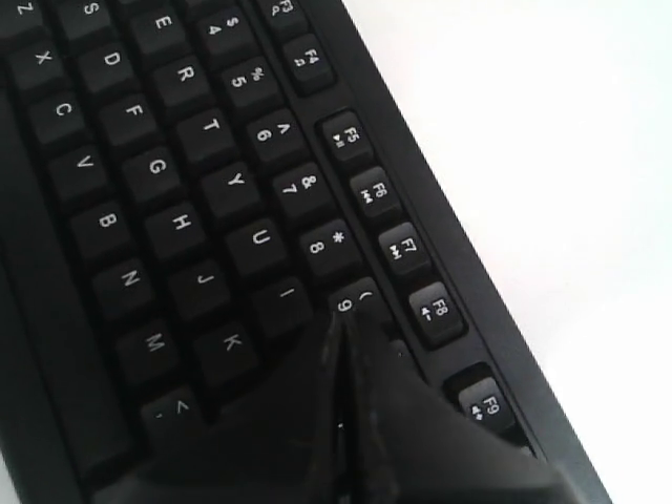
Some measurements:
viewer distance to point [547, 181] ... 17.7 centimeters
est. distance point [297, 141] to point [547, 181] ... 8.7 centimeters
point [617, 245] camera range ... 17.4 centimeters
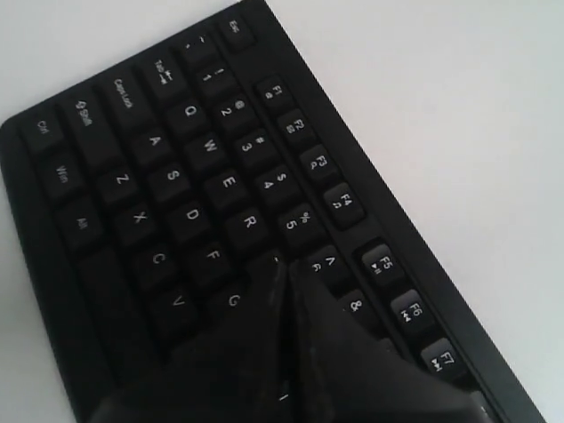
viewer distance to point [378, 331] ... 16.0 centimeters
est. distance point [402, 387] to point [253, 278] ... 11.0 centimeters
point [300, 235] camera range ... 17.0 centimeters
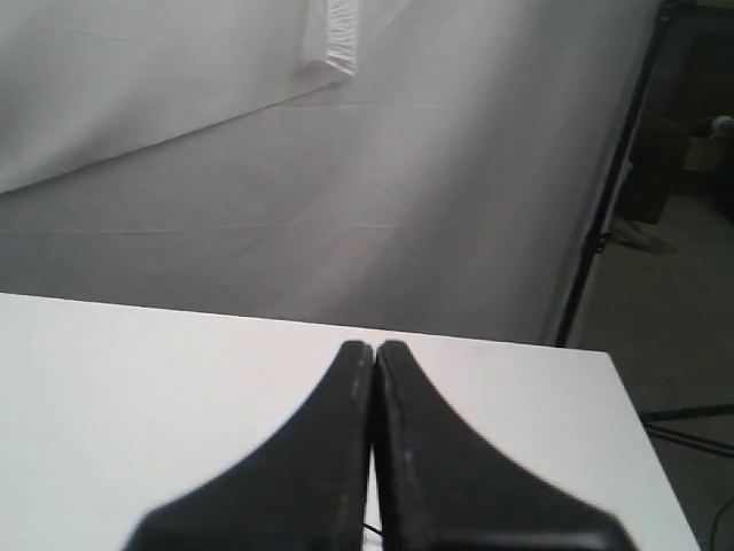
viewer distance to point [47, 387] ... 55.2 centimeters
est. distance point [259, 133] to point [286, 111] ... 6.6 centimeters
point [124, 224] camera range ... 114.1 centimeters
